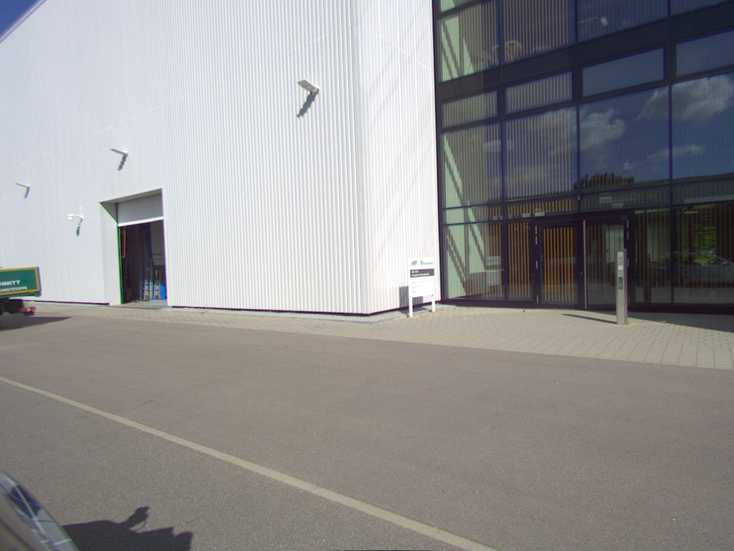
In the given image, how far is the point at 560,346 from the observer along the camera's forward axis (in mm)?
7190

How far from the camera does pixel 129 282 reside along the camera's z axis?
24980 millimetres

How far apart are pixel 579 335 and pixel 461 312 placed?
4.65 meters

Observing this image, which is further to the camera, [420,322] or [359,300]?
[359,300]

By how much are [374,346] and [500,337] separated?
7.68ft

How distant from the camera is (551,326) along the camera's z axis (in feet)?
30.0

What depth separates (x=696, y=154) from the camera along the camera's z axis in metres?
10.3

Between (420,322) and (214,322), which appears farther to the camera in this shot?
(214,322)

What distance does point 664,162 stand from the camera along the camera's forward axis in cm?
1073

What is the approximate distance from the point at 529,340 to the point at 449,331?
183 cm

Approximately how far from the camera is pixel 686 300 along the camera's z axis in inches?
420

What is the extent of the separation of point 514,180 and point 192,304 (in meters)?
11.4

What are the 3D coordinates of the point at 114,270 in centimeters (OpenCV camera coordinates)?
(-1106, -21, 2066)

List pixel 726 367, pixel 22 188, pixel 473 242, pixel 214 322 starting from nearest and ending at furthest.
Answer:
1. pixel 726 367
2. pixel 214 322
3. pixel 473 242
4. pixel 22 188

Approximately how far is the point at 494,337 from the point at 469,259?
5.71 meters

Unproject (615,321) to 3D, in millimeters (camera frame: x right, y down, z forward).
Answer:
(5372, 970, 9637)

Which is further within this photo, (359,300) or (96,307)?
(96,307)

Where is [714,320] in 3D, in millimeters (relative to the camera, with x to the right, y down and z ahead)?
(7148, 898, 9087)

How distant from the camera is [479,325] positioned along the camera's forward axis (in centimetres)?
979

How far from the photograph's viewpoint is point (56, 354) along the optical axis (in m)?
9.34

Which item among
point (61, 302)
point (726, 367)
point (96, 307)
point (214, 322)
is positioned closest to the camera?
point (726, 367)

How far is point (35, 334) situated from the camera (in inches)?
501

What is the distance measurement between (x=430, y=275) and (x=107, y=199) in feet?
48.7
